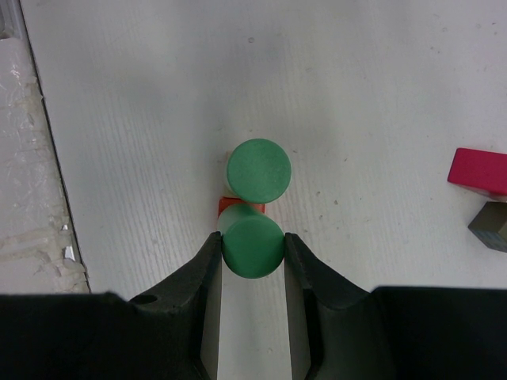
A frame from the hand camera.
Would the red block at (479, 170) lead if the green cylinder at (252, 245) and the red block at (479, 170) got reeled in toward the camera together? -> no
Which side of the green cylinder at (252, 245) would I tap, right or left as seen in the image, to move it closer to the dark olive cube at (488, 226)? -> left
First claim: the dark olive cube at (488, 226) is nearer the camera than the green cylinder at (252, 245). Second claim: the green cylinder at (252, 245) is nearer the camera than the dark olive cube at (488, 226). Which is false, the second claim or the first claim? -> the first claim
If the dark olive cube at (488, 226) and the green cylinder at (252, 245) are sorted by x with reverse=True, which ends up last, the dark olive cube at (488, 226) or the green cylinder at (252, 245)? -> the green cylinder
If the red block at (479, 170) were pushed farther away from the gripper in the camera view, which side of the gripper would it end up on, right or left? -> right
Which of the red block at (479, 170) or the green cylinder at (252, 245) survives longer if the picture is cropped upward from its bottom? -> the red block
